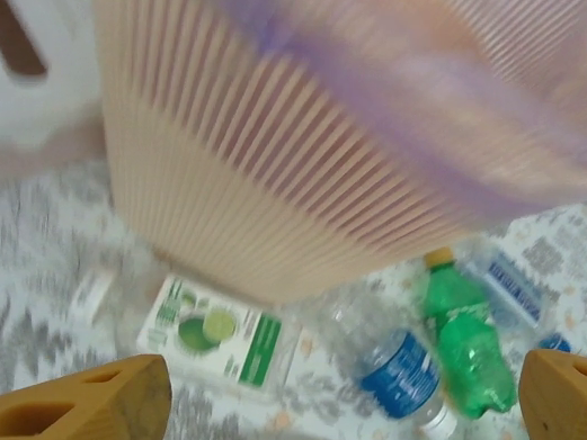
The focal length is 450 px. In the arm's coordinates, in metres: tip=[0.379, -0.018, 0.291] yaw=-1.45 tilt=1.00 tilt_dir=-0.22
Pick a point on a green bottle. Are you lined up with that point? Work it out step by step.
Green bottle: pixel (464, 333)
Where the gripper would land if lowered vertically: (168, 416)
Offset right in the image ≈ 0.242 m
Offset up in the image ≈ 0.070 m
Image right, in the arm's axes = (cos(yaw), sin(yaw)) = (cos(-1.45), sin(-1.45)) = (0.121, -0.993)
Image up, in the arm's axes = (-sin(yaw), cos(yaw)) = (0.993, 0.121)
Move = offset right × image right + offset up × image up = 0.242 × (0.121, -0.993) + 0.070 × (0.993, 0.121) = (0.099, -0.232) m
Target = tip + move = (0.379, -0.018) + (0.099, -0.232) = (0.478, -0.250) m
Distance to move = √(0.099² + (-0.232)²) = 0.252 m
Lined up (within 0.02 m)? 0.252 ≥ 0.02, so no
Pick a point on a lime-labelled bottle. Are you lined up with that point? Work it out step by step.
Lime-labelled bottle: pixel (211, 333)
Where the gripper would land if lowered vertically: (168, 416)
Offset right in the image ≈ 0.017 m
Offset up in the image ≈ 0.053 m
Image right, in the arm's axes = (cos(yaw), sin(yaw)) = (cos(-1.45), sin(-1.45)) = (0.121, -0.993)
Image up, in the arm's axes = (-sin(yaw), cos(yaw)) = (0.993, 0.121)
Move = offset right × image right + offset up × image up = 0.017 × (0.121, -0.993) + 0.053 × (0.993, 0.121) = (0.055, -0.010) m
Target = tip + move = (0.379, -0.018) + (0.055, -0.010) = (0.434, -0.028) m
Distance to move = √(0.055² + (-0.010)²) = 0.056 m
Lined up (within 0.02 m)? 0.056 ≥ 0.02, so no
